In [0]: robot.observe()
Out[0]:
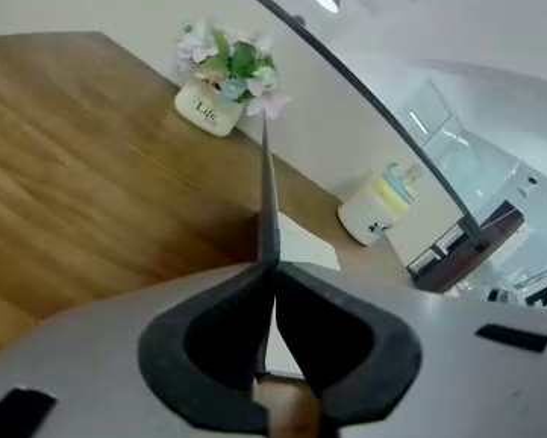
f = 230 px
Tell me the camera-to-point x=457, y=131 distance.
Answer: 127.3 inches
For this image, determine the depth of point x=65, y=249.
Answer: 5.2 inches
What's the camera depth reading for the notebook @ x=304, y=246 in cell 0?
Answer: 13.0 inches
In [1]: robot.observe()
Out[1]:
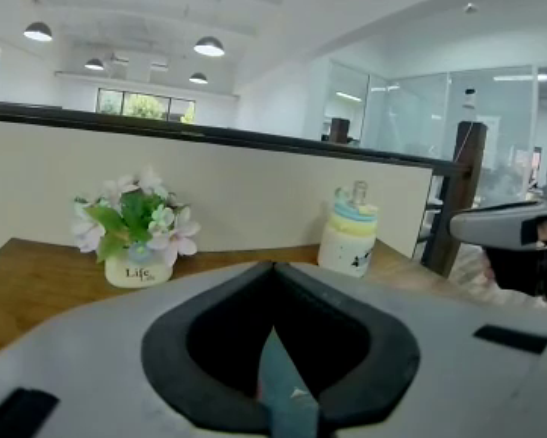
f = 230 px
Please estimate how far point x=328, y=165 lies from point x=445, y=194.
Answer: 35.7 inches
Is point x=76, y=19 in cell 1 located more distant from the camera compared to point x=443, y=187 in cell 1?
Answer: yep
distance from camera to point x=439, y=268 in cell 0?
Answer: 46.1 inches
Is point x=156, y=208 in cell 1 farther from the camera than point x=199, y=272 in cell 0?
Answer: yep
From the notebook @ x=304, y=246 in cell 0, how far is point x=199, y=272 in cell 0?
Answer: 6.5 inches
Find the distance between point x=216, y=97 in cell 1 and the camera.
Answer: 190.2 inches
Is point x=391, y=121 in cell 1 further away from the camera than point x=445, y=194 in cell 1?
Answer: yep
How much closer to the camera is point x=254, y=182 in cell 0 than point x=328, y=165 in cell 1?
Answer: 7.6 inches
